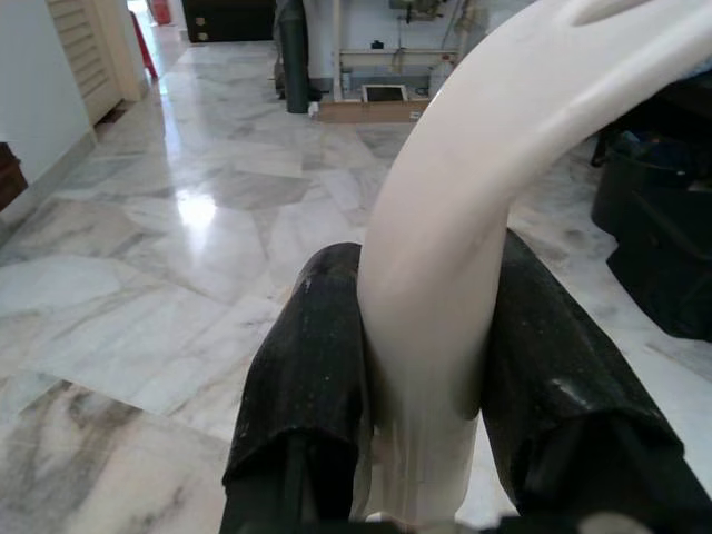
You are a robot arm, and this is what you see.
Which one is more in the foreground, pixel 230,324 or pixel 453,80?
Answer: Pixel 453,80
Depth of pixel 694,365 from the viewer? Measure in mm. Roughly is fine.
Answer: 1058 millimetres
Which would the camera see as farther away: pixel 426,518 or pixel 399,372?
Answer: Pixel 426,518
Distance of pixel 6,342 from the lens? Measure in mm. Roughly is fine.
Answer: 1144 millimetres
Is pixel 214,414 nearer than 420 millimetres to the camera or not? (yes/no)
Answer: No
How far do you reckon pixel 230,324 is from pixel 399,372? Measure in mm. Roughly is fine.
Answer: 1162 millimetres
